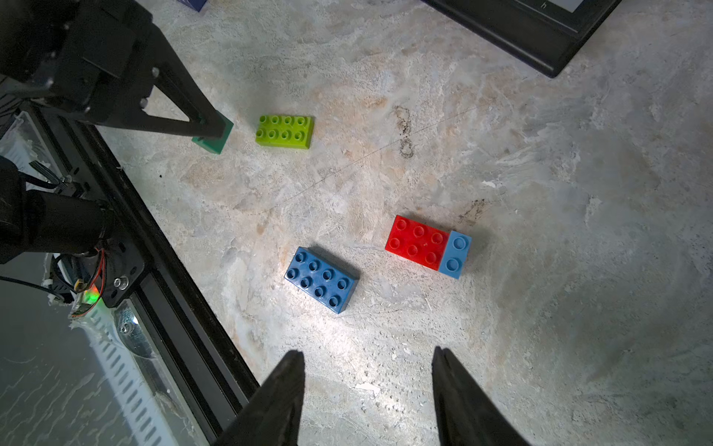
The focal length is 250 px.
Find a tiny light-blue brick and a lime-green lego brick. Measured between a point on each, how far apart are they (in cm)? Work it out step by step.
Tiny light-blue brick: pixel (325, 282), depth ≈ 22.6 cm
Lime-green lego brick: pixel (280, 131), depth ≈ 27.3 cm
Difference in the image plane ≈ 15.3 cm
Depth difference = 27.3 - 22.6 = 4.7 cm
Straight-line distance = √(difference in the image plane² + depth difference²) = √(15.3² + 4.7²) = 16.0 cm
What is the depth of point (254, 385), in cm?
25.3
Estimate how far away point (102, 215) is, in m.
0.303
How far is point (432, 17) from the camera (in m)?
0.259
